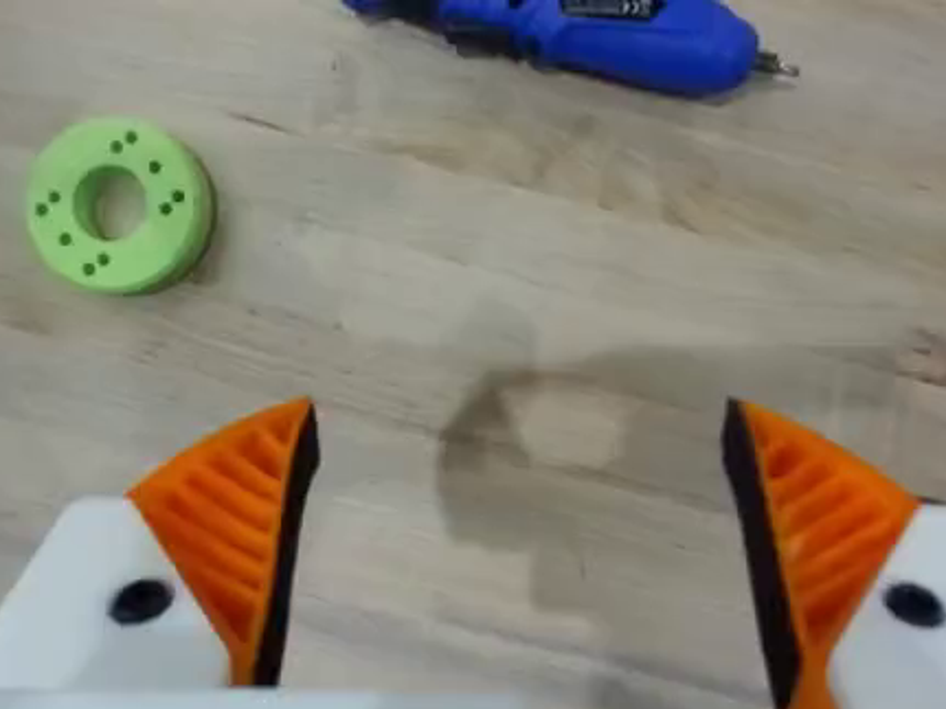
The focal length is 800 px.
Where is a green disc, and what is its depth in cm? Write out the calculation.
Position in the image: (106, 145)
Endpoints: (27, 206), (211, 206)
Size in the image = 211 − 27 = 184 px
Physical size ≈ 9.1 cm
Depth = focal length × physical size / size in the image = 800 × 9.1 / 184 = 39.6 cm
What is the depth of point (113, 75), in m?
0.42
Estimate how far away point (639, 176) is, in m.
0.42
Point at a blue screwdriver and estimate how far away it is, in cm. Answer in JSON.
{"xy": [663, 44], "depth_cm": 37.9}
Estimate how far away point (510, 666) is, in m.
0.42
